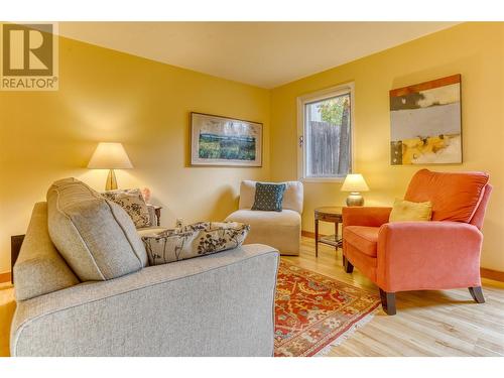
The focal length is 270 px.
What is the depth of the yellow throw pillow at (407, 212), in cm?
219.3
